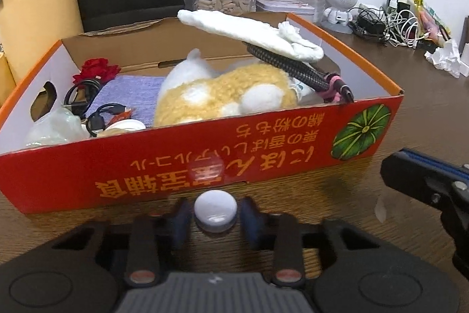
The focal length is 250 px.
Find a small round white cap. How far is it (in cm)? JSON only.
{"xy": [215, 210], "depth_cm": 15.9}
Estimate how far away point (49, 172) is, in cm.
13.1
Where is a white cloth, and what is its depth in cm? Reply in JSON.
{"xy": [245, 32], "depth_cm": 15.2}
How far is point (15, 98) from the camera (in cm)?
16.7
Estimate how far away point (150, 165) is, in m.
0.146
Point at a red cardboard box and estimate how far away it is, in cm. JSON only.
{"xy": [185, 173], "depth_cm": 15.8}
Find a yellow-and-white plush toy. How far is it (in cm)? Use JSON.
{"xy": [232, 92], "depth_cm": 14.9}
